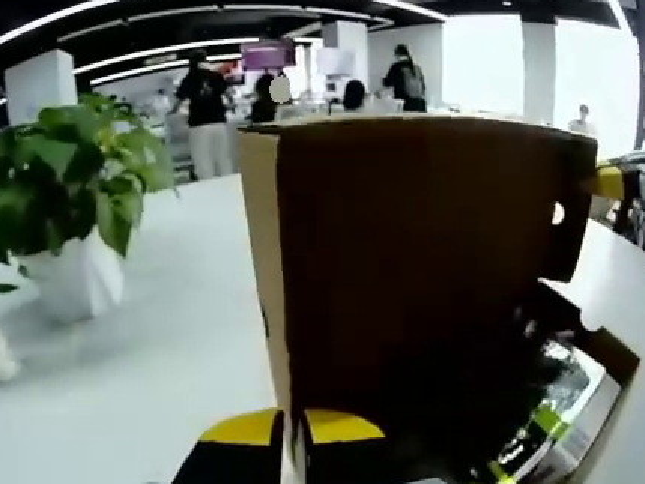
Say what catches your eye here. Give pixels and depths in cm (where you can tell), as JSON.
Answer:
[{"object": "long white table", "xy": [27, 435]}, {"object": "brown cardboard shoe box lid", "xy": [418, 254]}, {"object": "potted green plant", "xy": [50, 202], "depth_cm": 25.3}]

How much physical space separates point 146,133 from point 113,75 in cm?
668.8

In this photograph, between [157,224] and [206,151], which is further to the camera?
[206,151]

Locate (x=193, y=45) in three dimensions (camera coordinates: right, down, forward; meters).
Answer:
(-2.475, -4.041, 5.170)

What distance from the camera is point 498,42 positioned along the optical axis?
12.542ft

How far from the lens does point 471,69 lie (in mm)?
4404

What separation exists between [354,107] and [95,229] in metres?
3.50

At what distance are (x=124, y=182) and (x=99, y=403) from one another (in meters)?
0.29

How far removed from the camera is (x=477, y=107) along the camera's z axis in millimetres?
4530

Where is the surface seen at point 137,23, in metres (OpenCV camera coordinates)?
(-2.888, -3.719, 3.662)

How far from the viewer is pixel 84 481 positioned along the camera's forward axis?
159 mm

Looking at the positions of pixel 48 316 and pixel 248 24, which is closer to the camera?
pixel 48 316

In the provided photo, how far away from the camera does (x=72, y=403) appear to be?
232 mm

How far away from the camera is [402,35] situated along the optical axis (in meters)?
5.28

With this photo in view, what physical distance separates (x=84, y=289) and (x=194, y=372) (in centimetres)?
20.6

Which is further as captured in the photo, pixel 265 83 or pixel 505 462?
pixel 265 83

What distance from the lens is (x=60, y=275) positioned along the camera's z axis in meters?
0.31

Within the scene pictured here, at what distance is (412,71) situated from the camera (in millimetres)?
3147
